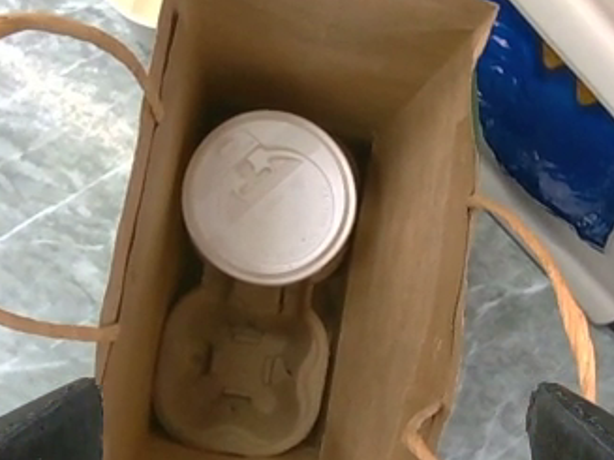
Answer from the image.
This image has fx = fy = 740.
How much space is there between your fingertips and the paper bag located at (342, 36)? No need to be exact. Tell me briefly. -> Around 8 in, I'd say.
